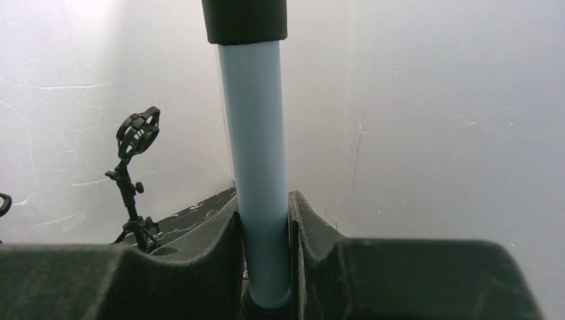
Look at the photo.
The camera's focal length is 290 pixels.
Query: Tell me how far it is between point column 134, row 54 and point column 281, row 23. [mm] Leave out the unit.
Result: 615
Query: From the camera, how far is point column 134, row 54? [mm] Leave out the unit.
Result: 586
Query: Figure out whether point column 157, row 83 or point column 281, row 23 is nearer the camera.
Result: point column 281, row 23
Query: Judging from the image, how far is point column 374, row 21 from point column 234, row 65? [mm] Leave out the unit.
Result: 432
